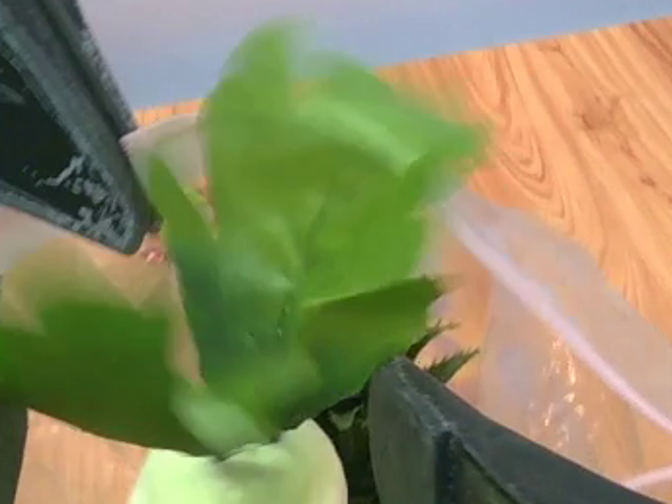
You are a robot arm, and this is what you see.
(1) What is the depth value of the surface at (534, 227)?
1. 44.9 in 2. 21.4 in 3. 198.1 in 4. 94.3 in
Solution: 2
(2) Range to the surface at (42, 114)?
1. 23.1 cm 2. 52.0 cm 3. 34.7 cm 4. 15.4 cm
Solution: 4
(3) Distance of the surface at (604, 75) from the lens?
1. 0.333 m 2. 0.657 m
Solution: 2
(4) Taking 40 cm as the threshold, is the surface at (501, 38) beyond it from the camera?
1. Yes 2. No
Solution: 1
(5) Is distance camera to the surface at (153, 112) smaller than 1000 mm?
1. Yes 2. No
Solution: 1
